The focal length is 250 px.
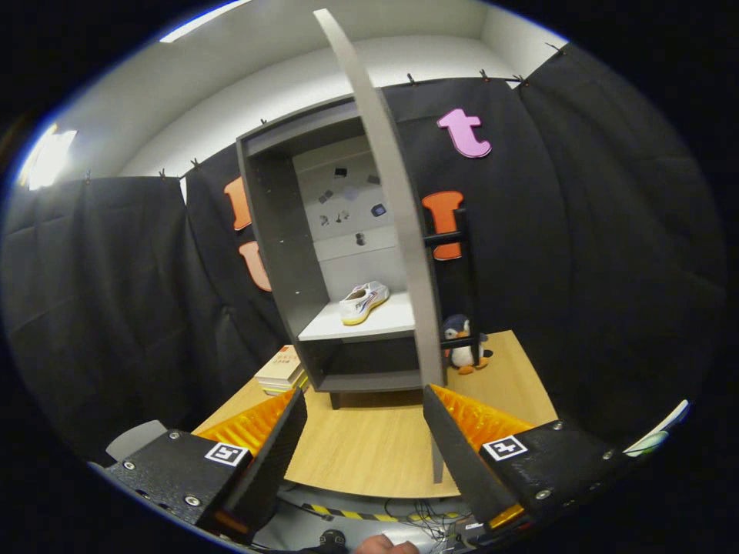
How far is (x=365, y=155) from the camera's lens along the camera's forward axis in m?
0.71

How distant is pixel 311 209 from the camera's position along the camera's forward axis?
798 mm

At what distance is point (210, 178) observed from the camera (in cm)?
96.3

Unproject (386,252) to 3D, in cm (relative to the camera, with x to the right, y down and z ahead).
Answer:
(5.5, -8.8, 79.4)

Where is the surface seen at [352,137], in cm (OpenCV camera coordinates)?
(-5.1, -49.8, 66.9)

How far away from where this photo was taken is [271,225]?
1.978 feet

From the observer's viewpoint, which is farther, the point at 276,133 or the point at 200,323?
the point at 200,323

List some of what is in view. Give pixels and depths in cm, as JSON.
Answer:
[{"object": "white shoe", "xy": [364, 301], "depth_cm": 64.2}, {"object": "toy penguin", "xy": [462, 359], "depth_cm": 73.7}, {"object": "grey shoe cabinet", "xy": [284, 254], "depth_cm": 64.3}]

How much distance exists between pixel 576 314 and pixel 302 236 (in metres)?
1.12

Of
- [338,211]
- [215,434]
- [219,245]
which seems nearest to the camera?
[215,434]

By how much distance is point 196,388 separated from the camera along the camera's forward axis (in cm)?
96.3

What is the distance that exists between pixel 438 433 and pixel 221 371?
4.499ft

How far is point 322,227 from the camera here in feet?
2.65

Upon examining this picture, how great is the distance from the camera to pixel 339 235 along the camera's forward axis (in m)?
0.81

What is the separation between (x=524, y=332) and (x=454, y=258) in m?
0.49

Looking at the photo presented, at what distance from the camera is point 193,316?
3.450ft

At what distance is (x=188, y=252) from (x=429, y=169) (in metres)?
1.20
